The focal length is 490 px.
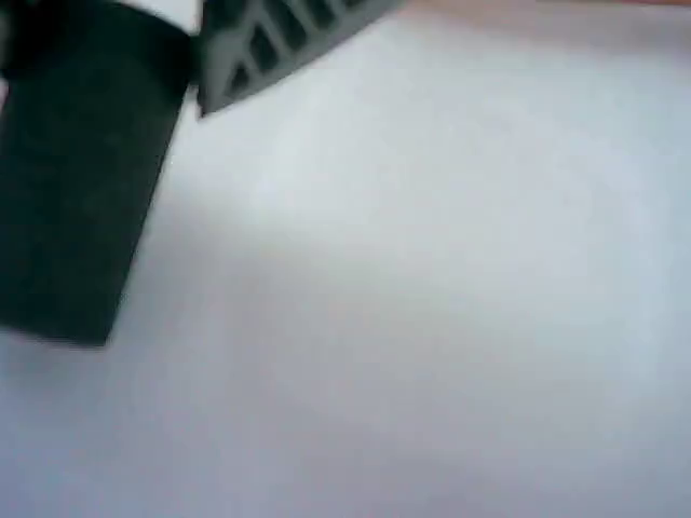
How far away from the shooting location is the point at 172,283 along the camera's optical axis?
0.169 meters

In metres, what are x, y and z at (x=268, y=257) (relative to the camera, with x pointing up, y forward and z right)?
(-0.002, 0.163, -0.024)

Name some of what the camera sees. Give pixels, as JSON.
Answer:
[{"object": "dark cylinder", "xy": [76, 172]}]

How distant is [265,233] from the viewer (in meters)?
0.160

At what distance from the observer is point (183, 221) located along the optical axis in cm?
16.0

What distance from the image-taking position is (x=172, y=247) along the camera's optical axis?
16.4cm

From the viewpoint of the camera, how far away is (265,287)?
16.7cm

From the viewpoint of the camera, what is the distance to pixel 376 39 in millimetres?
137

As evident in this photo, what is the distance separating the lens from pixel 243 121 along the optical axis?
0.484ft

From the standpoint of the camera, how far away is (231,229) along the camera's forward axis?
0.526 feet
